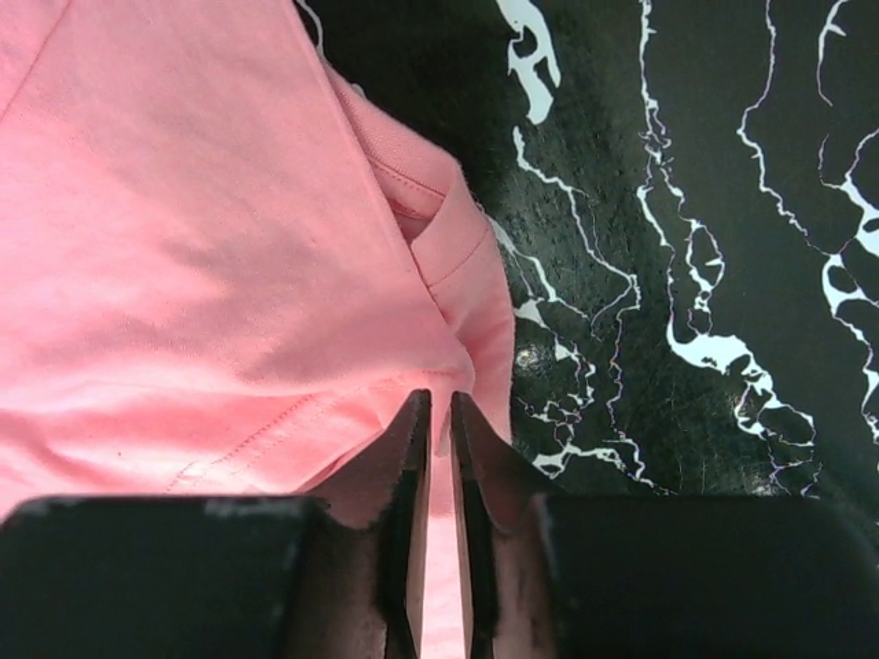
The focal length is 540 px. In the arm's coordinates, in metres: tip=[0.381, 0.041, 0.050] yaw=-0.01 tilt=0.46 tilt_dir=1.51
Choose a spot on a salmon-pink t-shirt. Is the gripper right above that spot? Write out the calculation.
Salmon-pink t-shirt: pixel (242, 260)
Where the gripper would land: (437, 379)
Offset right in the picture ≈ -0.055 m
Offset up in the picture ≈ 0.036 m
Picture right, in the arm's axes = (cos(yaw), sin(yaw)) = (cos(-0.01), sin(-0.01)) = (1.000, -0.010)
Picture up, in the arm's axes = (-sin(yaw), cos(yaw)) = (0.010, 1.000)
Move = offset right · picture right + offset up · picture up = -0.055 · (1.000, -0.010) + 0.036 · (0.010, 1.000) = (-0.055, 0.037) m
New position = tip + move = (0.381, 0.041) + (-0.055, 0.037) = (0.326, 0.078) m
Length of the move = √((-0.055)² + 0.037²) = 0.066 m
Lined up (within 0.02 m)? 0.066 ≥ 0.02, so no
